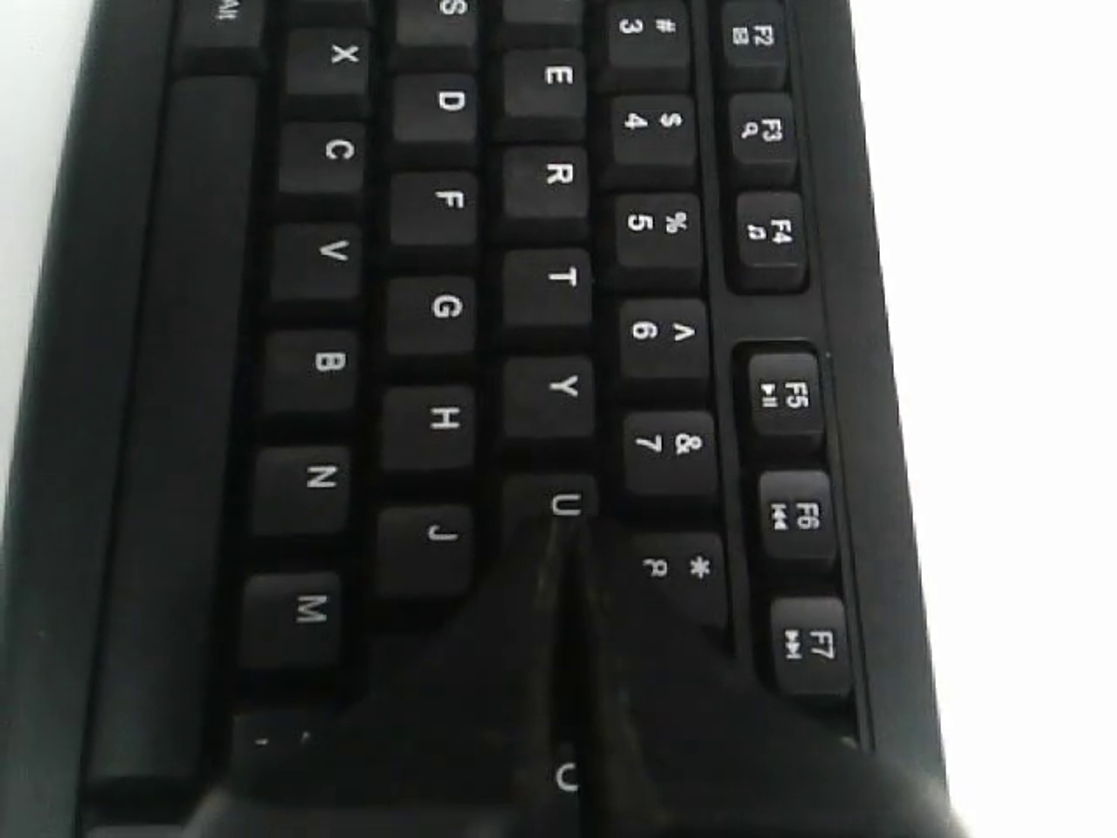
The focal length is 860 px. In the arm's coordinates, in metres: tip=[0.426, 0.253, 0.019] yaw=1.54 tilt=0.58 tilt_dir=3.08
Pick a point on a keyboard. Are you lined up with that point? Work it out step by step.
Keyboard: at (412, 278)
Going straight down, the gripper lands at: (566, 621)
Error right in the picture ≈ -0.026 m
Error up in the picture ≈ 0.054 m
Picture right, in the arm's axes = (cos(yaw), sin(yaw)) = (cos(1.54), sin(1.54)) = (0.031, 1.000)
Picture up, in the arm's axes = (-sin(yaw), cos(yaw)) = (-1.000, 0.031)
Move = error right × picture right + error up × picture up = -0.026 × (0.031, 1.000) + 0.054 × (-1.000, 0.031) = (-0.055, -0.024) m
New position = tip + move = (0.426, 0.253) + (-0.055, -0.024) = (0.371, 0.229) m
Length of the move = √((-0.055)² + (-0.024)²) = 0.060 m
Lined up (within 0.02 m)? 0.060 ≥ 0.02, so no
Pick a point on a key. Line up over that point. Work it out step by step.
Key: at (292, 610)
Going straight down, the gripper lands at: (566, 621)
Error right in the picture ≈ -0.040 m
Error up in the picture ≈ 0.002 m
Picture right, in the arm's axes = (cos(yaw), sin(yaw)) = (cos(1.54), sin(1.54)) = (0.031, 1.000)
Picture up, in the arm's axes = (-sin(yaw), cos(yaw)) = (-1.000, 0.031)
Move = error right × picture right + error up × picture up = -0.040 × (0.031, 1.000) + 0.002 × (-1.000, 0.031) = (-0.003, -0.040) m
New position = tip + move = (0.426, 0.253) + (-0.003, -0.040) = (0.423, 0.213) m
Length of the move = √((-0.003)² + (-0.040)²) = 0.040 m
Lined up to begin with (within 0.02 m)? 0.040 ≥ 0.02, so no
